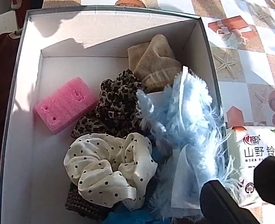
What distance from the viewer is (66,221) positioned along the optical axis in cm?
25.4

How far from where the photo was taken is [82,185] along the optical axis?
0.186 meters

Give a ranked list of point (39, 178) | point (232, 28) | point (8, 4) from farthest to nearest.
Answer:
point (8, 4)
point (232, 28)
point (39, 178)

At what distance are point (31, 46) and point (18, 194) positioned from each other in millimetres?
168

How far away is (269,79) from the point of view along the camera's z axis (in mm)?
376

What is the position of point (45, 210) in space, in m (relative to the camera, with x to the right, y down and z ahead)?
(-0.107, 0.118, 0.254)

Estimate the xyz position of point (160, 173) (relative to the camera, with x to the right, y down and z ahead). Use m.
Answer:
(0.022, 0.055, 0.212)

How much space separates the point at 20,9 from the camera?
77.0cm

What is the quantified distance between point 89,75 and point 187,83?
154mm

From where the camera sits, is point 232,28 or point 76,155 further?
point 232,28

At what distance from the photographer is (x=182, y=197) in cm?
18.7

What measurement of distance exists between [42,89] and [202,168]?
23.1 cm

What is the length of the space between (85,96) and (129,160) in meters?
0.112

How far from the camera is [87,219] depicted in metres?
0.259

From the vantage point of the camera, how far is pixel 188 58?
1.012ft

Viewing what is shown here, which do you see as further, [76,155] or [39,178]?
[39,178]

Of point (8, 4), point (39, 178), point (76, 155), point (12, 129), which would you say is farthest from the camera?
point (8, 4)

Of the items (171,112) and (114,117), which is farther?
(114,117)

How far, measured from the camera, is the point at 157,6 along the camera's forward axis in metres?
0.388

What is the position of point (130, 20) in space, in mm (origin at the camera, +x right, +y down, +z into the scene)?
(-6, -109, 271)

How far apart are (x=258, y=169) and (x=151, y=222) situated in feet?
0.452

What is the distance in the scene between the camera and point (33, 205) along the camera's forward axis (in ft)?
0.831

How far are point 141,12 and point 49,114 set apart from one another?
162mm
